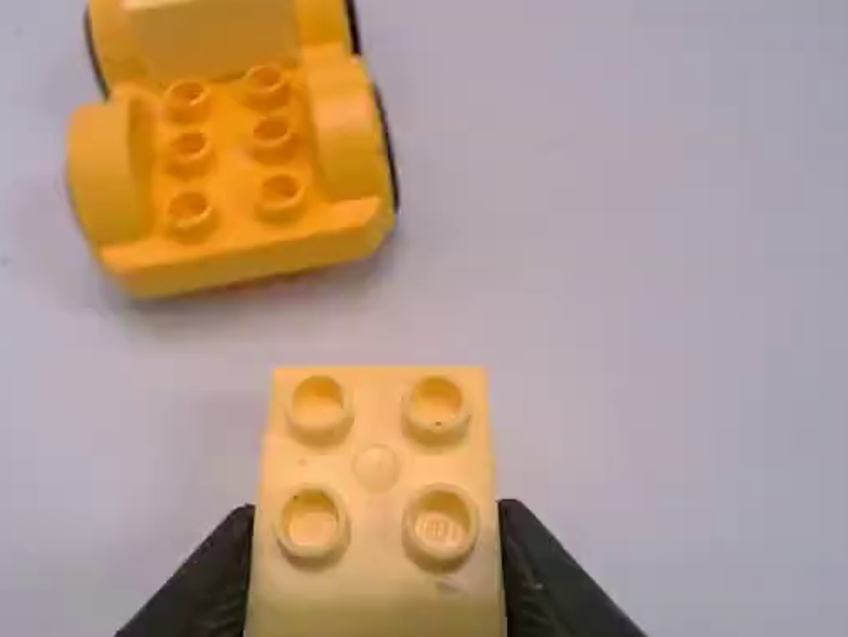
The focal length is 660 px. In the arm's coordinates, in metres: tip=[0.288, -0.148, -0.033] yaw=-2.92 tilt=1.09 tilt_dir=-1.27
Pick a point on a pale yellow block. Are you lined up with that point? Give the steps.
Pale yellow block: at (207, 0)
Spot straight below the gripper: (378, 538)
Gap right in the picture ~ -0.029 m
Gap up in the picture ~ 0.094 m
Picture right, in the arm's axes = (cos(yaw), sin(yaw)) = (cos(-2.92), sin(-2.92)) = (-0.976, -0.220)
Picture up, in the arm's axes = (-sin(yaw), cos(yaw)) = (0.220, -0.976)
Move = gap right * picture right + gap up * picture up = -0.029 * (-0.976, -0.220) + 0.094 * (0.220, -0.976) = (0.049, -0.085) m
Target = tip + move = (0.288, -0.148) + (0.049, -0.085) = (0.337, -0.233) m
Length of the move = sqrt(0.049**2 + (-0.085)**2) = 0.098 m
Lined up (within 0.02 m)? 0.098 >= 0.02, so no
